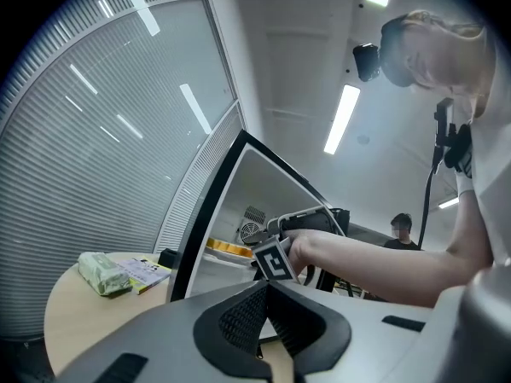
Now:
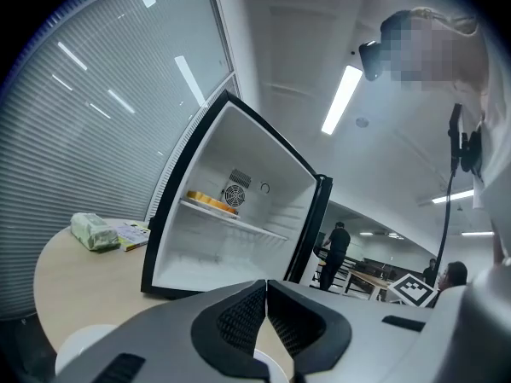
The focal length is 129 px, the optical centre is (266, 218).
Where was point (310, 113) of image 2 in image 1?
[311, 135]
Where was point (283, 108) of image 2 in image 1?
[286, 132]
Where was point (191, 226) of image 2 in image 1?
[206, 267]
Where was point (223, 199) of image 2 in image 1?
[239, 238]
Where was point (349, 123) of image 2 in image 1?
[350, 141]
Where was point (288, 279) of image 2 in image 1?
hidden
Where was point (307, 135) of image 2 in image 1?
[310, 157]
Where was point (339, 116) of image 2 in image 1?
[340, 136]
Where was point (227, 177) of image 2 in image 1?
[242, 215]
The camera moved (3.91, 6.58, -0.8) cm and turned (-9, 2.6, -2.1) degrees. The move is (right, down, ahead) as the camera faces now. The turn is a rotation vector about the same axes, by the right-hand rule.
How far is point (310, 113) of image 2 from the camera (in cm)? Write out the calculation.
Match in image 1: (311, 135)
Lens distortion: too large to triangulate
Estimated depth ≈ 203.0 cm
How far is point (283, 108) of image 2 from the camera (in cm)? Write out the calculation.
Match in image 1: (286, 132)
Lens distortion: too large to triangulate
Estimated depth ≈ 212.4 cm
